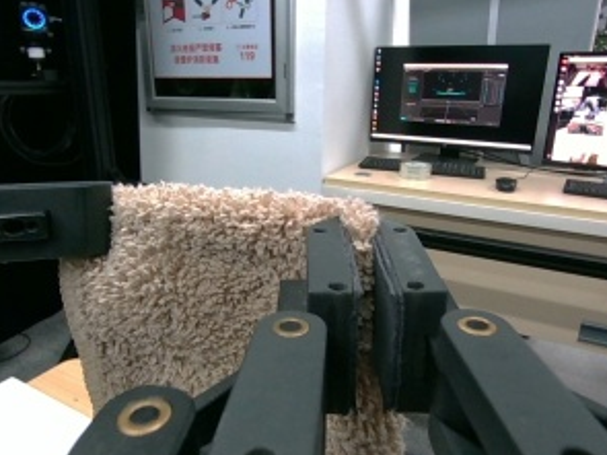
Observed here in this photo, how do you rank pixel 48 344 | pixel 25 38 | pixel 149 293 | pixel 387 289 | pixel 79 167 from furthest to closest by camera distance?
pixel 48 344, pixel 79 167, pixel 25 38, pixel 149 293, pixel 387 289

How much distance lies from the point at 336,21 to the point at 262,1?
0.235m

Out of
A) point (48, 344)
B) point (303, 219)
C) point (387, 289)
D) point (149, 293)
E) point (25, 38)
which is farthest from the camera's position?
point (48, 344)

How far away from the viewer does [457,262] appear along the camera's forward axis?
1374 mm

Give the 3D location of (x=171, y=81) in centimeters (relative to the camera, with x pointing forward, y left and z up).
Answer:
(162.6, 47.5, 52.9)

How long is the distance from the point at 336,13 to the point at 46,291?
5.087 feet

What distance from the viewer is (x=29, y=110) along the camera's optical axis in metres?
1.423

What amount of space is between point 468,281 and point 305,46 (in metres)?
0.877

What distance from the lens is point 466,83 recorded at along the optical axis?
1.553 metres

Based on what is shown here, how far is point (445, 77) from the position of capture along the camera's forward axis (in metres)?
1.585

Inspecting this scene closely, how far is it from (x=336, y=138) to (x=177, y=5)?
0.700 m

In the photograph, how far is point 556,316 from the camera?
127.1 cm

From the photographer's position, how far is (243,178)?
5.259 feet

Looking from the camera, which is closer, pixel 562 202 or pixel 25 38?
pixel 562 202

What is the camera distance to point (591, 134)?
137.6cm

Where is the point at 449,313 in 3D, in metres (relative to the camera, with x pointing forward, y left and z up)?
(0.072, -0.024, -0.014)

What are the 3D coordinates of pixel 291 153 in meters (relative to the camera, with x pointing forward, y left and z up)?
(1.482, 0.040, 0.245)

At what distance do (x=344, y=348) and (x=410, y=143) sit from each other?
173.1 centimetres

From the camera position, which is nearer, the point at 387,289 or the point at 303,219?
the point at 387,289

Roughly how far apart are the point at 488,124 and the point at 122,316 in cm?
162.1

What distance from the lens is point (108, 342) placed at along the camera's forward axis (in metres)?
0.163

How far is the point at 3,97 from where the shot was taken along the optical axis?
4.418 feet

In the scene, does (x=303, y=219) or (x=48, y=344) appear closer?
(x=303, y=219)
